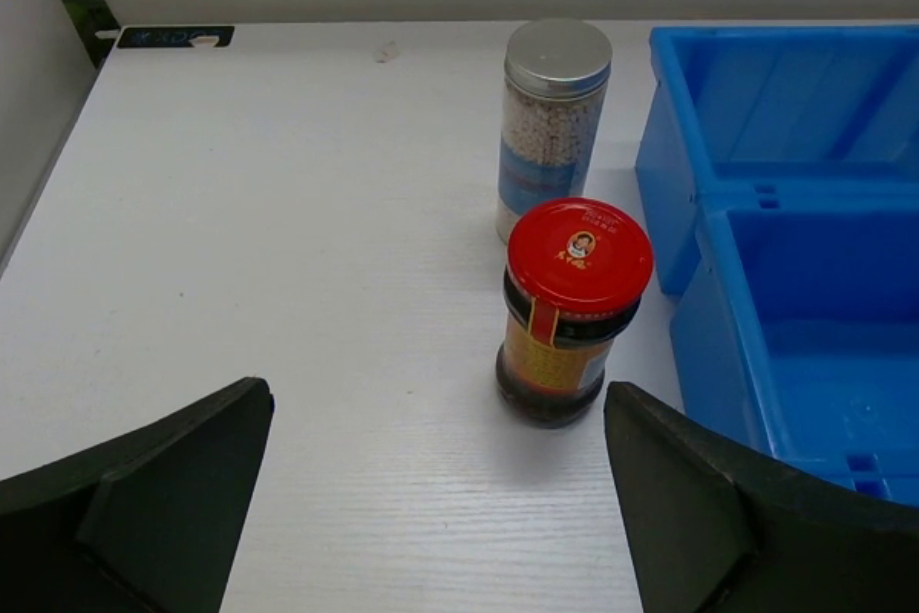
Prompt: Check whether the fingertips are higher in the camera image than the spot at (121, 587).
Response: yep

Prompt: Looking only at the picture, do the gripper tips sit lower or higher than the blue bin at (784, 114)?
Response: lower

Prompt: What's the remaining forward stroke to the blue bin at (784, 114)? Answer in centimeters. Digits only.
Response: 32.1

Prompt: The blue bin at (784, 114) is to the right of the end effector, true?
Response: yep

